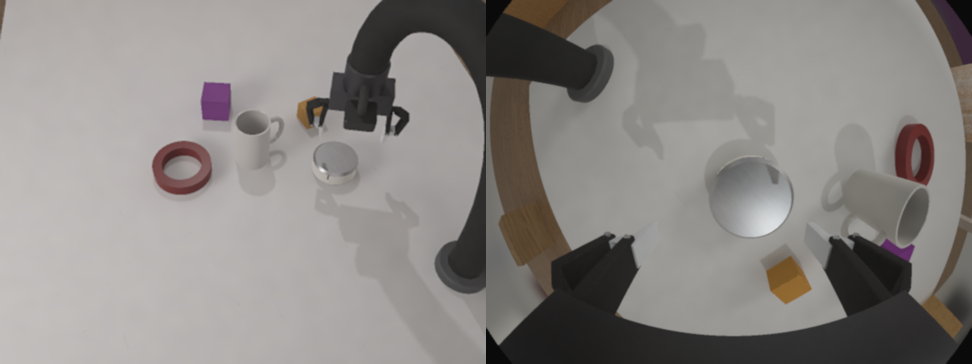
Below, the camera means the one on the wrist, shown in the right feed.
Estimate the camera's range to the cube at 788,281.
18.0cm, roughly.
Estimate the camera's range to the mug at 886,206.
11.8cm, roughly.
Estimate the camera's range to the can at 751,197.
16.5cm, roughly.
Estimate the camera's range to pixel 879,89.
16.3cm, roughly.
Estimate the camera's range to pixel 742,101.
17.9cm, roughly.
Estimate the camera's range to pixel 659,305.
25.1cm, roughly.
